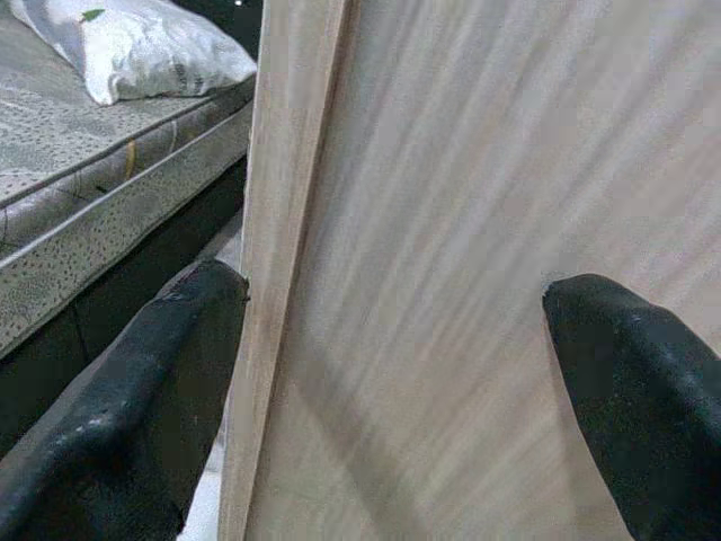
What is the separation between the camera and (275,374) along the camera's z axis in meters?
0.131

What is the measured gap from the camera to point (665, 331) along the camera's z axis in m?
0.069

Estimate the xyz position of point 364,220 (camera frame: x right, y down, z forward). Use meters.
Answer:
(0.001, -0.010, 0.098)

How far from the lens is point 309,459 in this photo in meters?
0.160

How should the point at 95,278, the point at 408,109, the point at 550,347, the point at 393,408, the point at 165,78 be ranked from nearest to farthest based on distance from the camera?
the point at 408,109, the point at 550,347, the point at 393,408, the point at 95,278, the point at 165,78

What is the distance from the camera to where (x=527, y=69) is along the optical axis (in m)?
0.077

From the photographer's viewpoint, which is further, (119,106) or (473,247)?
(119,106)

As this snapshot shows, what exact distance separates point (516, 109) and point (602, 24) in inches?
0.68

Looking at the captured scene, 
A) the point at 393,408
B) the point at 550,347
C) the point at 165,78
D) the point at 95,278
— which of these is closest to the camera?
the point at 550,347

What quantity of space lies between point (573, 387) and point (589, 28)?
66mm

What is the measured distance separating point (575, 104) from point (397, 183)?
0.034 m

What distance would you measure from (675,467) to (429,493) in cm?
10.3

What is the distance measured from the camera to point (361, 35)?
0.256 ft

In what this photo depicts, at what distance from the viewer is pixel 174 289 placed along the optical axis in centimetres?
7.9

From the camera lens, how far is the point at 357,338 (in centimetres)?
11.9

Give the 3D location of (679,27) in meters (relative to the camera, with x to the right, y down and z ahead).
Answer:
(0.048, -0.037, 0.070)

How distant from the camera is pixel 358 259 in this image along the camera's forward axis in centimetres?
10.4

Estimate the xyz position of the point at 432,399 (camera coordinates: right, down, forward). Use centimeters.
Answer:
(1.9, 3.6, 12.5)

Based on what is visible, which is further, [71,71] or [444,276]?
[71,71]

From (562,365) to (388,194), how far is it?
52mm

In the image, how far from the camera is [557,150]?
3.28 inches

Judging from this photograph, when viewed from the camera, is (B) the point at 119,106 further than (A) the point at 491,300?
Yes
